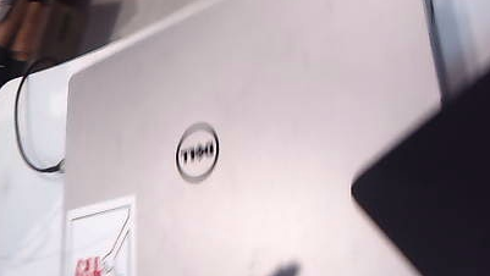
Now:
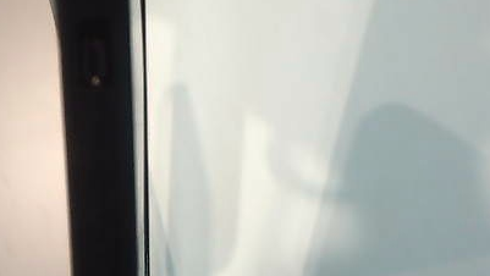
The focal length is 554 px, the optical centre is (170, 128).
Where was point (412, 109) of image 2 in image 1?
out of view
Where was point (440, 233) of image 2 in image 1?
out of view
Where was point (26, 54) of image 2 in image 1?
[400, 89]
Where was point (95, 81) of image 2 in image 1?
moved
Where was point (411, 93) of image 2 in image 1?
out of view
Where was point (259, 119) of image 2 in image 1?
out of view
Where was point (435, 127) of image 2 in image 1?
out of view
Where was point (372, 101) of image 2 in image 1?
out of view
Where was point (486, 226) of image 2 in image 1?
out of view
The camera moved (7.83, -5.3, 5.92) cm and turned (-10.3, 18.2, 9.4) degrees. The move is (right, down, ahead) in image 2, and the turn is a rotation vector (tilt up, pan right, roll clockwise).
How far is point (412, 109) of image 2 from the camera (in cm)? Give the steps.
Match in image 1: out of view, so can't triangulate
Estimated depth ≈ 18.3 cm
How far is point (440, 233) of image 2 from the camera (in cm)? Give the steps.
Match in image 1: out of view, so can't triangulate
Estimated depth ≈ 18.0 cm
